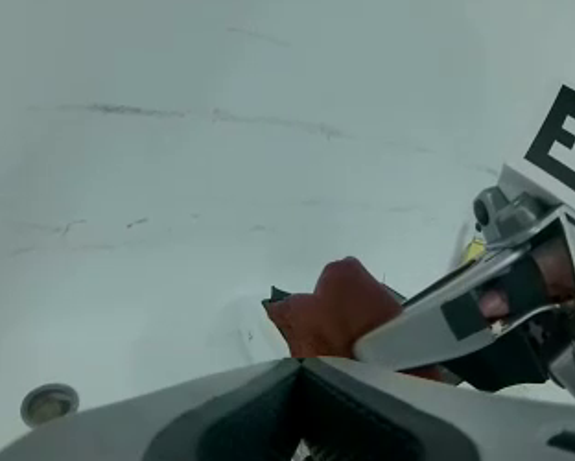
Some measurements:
### How far are the cloth at 341,303 and the spot at pixel 406,404 from each other?
~4 inches

### The cloth at 341,303 or the spot at pixel 406,404: which one is nearer the camera?
the spot at pixel 406,404

### Say which is nearer to the lens: the spot at pixel 515,207 or the spot at pixel 443,257.
the spot at pixel 515,207

### farther from camera: the spot at pixel 281,281 than the spot at pixel 43,220? Return a boolean.
true

### Is the spot at pixel 249,275 in excess of 7 inches from the lens? Return a boolean.
true

### Tell me how far into the scene the spot at pixel 89,122 sits, measured from the camera.
~10 inches

